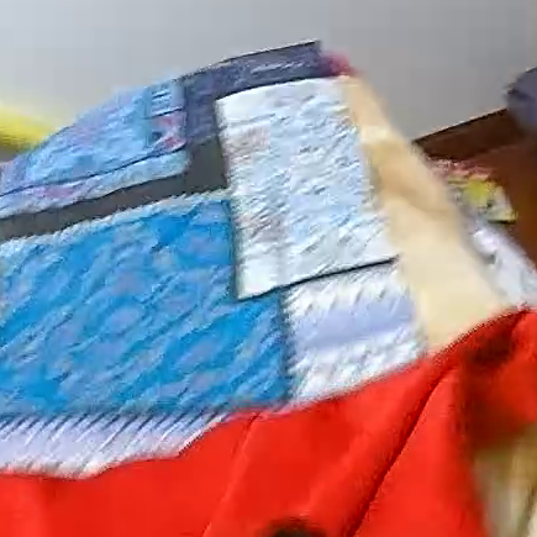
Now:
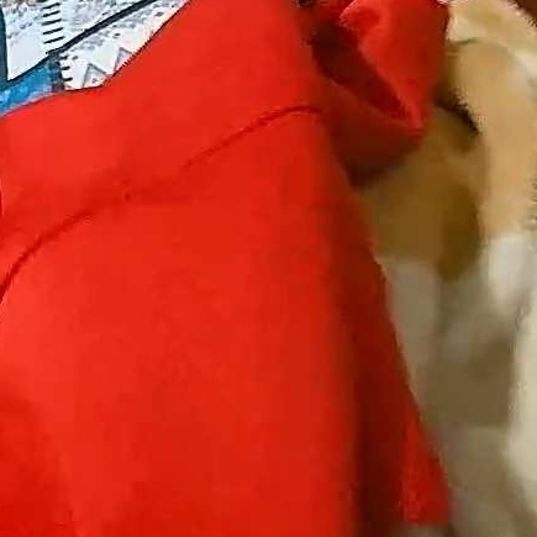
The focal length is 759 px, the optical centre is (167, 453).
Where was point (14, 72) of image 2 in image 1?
[245, 292]
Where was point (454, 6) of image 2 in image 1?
out of view
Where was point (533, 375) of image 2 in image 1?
out of view
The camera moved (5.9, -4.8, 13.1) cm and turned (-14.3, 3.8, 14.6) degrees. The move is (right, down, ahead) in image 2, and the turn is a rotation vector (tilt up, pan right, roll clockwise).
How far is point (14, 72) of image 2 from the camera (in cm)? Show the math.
Match in image 1: (245, 292)
Lens distortion: too large to triangulate
Depth by eye ~ 38.1 cm
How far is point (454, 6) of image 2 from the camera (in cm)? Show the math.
Match in image 1: out of view, so can't triangulate
Depth by eye ~ 21.2 cm
